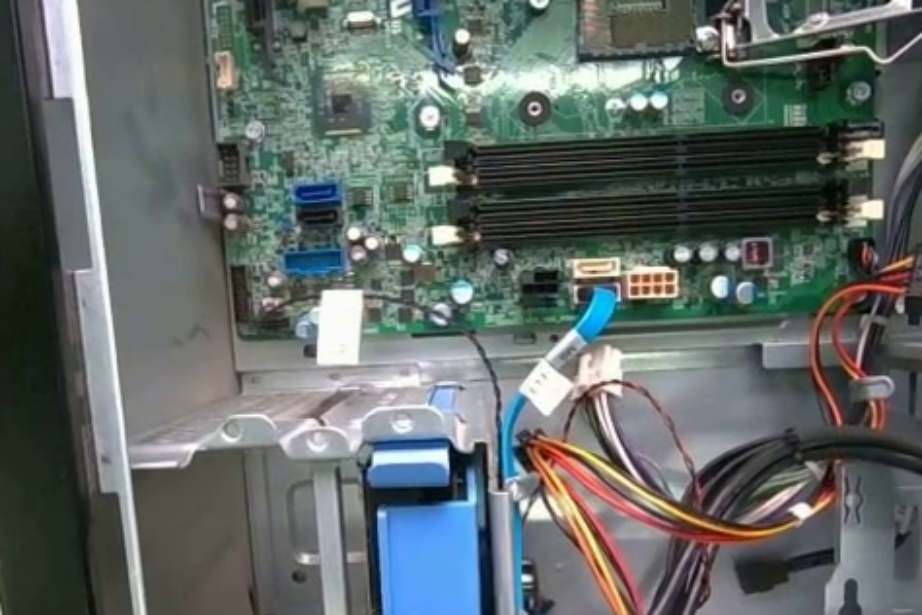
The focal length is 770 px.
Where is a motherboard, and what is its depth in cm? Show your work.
Position in the image: (475, 133)
Endpoints: (217, 140), (874, 117)
Size in pixels = √((874 − 217)² + (140 − 117)²) = 657 px
Actual size ≈ 24.8 cm
Depth = focal length × actual size ÷ size in pixels = 770 × 24.8 ÷ 657 = 29.1 cm
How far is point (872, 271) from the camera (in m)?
0.282
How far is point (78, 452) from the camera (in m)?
0.152
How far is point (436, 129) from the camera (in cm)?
29.0
